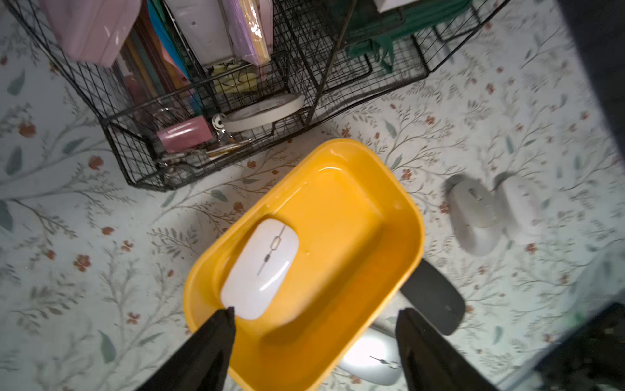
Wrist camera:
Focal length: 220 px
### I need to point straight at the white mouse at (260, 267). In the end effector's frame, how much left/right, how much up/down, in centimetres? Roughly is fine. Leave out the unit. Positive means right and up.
[-6, -9]

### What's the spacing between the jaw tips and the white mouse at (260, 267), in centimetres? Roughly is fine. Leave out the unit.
16

